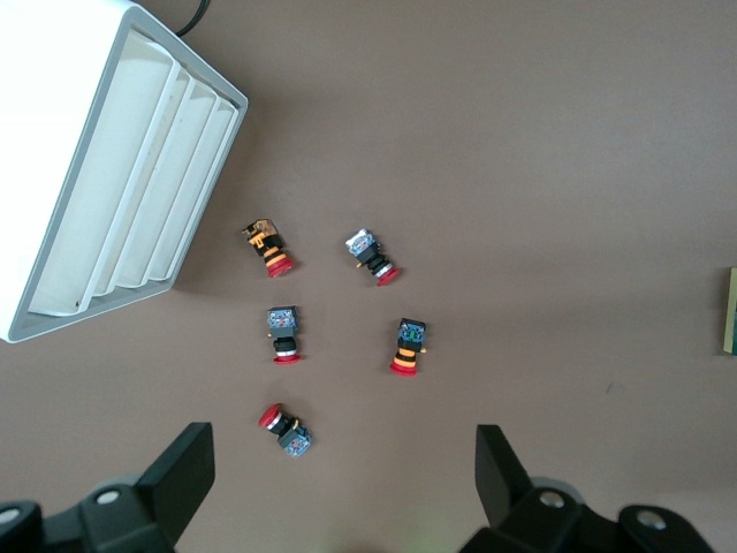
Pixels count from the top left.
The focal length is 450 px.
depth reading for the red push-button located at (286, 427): 0.649 meters
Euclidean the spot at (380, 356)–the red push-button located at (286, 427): 0.173 meters
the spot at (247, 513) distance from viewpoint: 0.690 meters
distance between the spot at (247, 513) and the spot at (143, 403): 0.232 meters
